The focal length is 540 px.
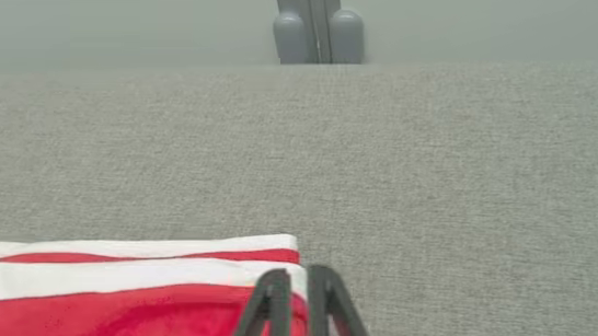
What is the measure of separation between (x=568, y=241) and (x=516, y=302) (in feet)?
0.144

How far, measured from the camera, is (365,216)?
0.914ft

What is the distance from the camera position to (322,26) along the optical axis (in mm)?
686

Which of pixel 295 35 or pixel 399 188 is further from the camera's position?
pixel 295 35

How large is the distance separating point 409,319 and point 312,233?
0.218 feet

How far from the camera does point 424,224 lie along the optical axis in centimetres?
27.0

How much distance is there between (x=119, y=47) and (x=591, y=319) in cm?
69.5

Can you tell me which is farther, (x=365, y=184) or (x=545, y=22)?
(x=545, y=22)

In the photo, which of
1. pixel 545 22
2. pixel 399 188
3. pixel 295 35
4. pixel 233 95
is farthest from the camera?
pixel 295 35

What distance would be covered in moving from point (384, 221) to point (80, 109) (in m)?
0.244

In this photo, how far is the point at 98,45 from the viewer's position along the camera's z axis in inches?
30.34

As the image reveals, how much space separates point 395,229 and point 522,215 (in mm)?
62

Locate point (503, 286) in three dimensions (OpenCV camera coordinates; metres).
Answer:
(0.091, 0.053, 0.241)

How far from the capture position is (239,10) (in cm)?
68.8

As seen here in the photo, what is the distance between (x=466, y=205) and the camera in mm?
276

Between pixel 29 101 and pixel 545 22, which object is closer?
pixel 29 101

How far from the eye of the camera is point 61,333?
0.200 m

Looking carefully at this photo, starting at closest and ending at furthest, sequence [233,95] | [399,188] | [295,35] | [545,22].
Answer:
[399,188] < [233,95] < [545,22] < [295,35]

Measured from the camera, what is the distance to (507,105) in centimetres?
33.6

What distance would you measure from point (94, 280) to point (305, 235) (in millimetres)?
107

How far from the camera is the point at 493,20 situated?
63.4 cm

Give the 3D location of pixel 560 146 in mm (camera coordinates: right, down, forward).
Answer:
(141, -11, 301)

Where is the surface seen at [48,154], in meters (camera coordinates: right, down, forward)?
(-0.165, -0.009, 0.354)
